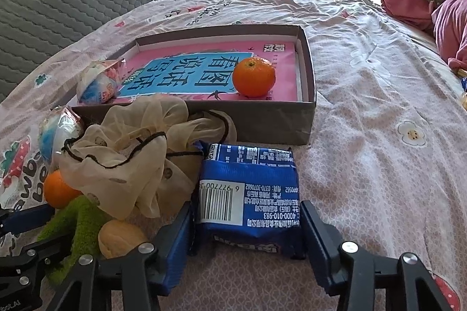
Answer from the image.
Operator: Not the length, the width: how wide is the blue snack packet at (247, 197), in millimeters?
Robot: 51 mm
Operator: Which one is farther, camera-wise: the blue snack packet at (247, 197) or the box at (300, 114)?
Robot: The box
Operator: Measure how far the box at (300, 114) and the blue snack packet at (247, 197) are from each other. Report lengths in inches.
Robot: 2.9 in
